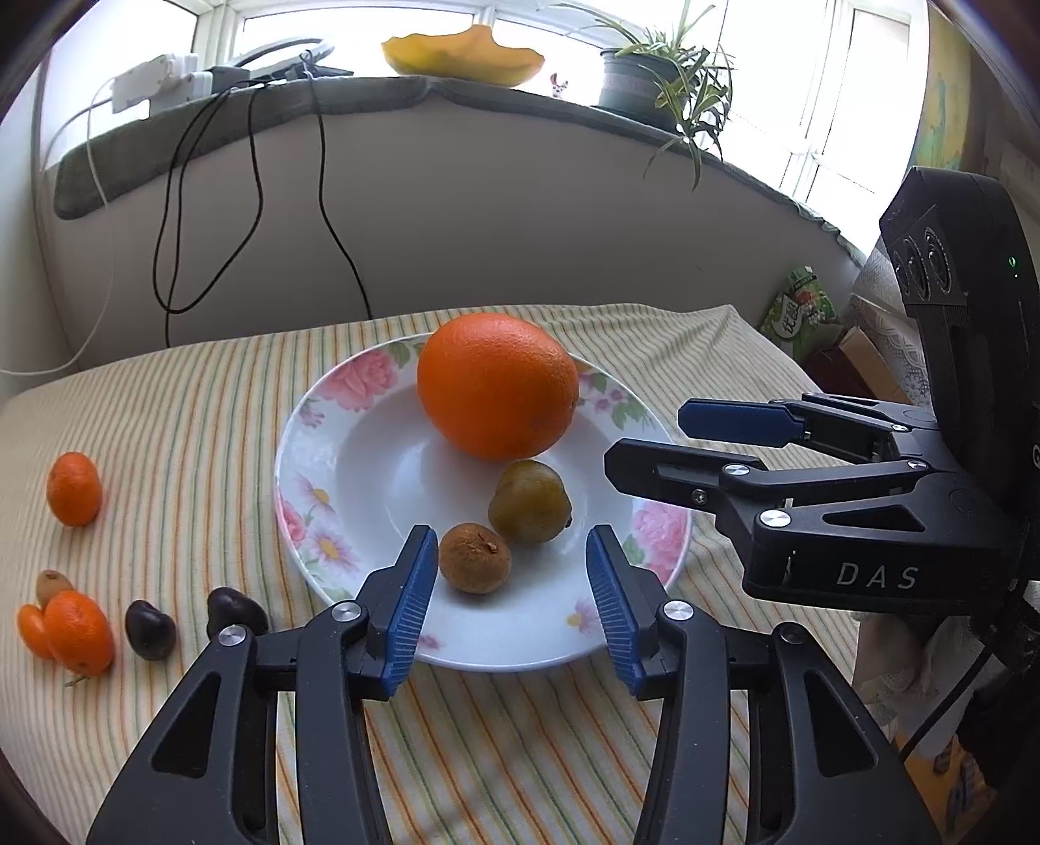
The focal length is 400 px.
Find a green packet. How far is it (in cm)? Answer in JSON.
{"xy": [799, 321], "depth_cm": 61.8}
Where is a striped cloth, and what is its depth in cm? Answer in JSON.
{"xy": [543, 758], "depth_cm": 10.3}
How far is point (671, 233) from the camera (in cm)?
48.0
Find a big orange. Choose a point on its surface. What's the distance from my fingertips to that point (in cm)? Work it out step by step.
Where the fingertips would meet: pixel (511, 536), depth: about 13.1 cm
Big orange: pixel (496, 383), depth: about 15.6 cm
Ahead = object depth - fingertip depth = 15.6 - 13.1 = 2.5 cm
Right of the fingertips: about -0.6 cm
Down from the fingertips: about -5.4 cm
Total distance = sqrt(ahead^2 + right^2 + down^2) = sqrt(2.5^2 + (-0.6)^2 + (-5.4)^2) = 6.0 cm
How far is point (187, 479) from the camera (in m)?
0.15
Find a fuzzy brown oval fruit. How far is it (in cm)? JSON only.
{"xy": [474, 558], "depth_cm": 13.1}
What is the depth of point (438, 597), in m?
0.13
